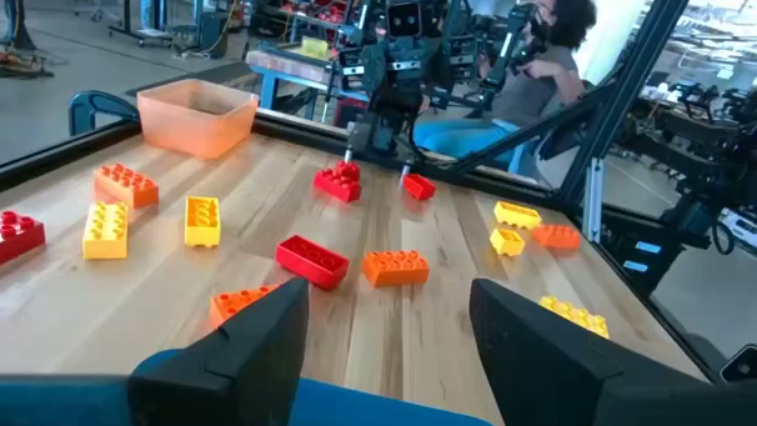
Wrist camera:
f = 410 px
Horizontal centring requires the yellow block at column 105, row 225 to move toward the right.
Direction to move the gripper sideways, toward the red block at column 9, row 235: left.
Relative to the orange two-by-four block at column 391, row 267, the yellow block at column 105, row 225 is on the left in the image.
